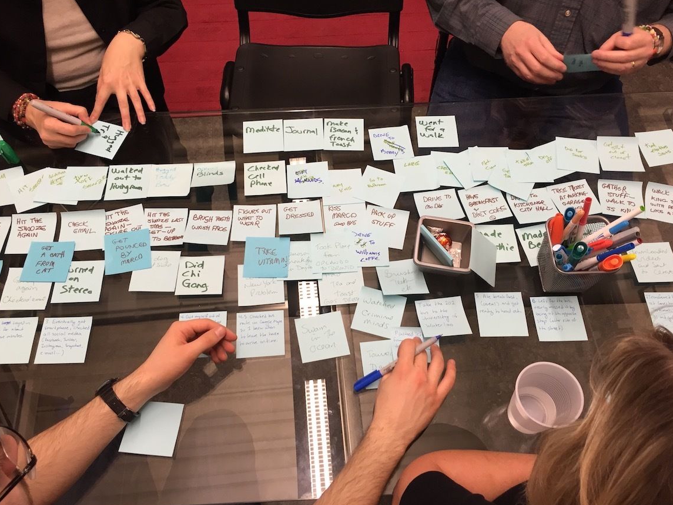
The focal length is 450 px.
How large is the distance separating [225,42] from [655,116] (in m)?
1.98

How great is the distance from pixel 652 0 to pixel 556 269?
2.63 feet

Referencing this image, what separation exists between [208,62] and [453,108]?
5.10 feet

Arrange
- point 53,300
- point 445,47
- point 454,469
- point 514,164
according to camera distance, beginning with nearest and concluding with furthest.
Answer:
1. point 454,469
2. point 53,300
3. point 514,164
4. point 445,47

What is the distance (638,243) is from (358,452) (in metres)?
0.64

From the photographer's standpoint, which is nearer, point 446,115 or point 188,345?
point 188,345

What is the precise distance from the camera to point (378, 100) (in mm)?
1456

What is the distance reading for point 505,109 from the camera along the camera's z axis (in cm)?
124

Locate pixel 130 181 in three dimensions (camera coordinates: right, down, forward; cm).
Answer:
(-50, -17, 110)

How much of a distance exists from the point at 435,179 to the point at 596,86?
2.04 feet

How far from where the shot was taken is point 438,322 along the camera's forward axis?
3.07 ft

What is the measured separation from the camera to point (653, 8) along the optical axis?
1.16 m

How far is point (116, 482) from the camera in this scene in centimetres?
81

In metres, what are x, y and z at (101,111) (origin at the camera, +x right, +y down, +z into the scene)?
(-0.60, -0.36, 1.15)

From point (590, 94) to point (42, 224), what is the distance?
1457 mm

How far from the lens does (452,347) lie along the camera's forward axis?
3.03 ft

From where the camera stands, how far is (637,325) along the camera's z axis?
3.14ft

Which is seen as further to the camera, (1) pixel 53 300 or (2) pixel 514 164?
(2) pixel 514 164

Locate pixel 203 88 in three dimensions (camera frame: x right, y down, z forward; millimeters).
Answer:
(-654, -808, 2222)

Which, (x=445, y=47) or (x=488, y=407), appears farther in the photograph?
(x=445, y=47)

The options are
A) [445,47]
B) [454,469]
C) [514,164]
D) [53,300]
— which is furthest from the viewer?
[445,47]

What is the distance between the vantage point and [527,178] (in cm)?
110

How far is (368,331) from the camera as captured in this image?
92 centimetres
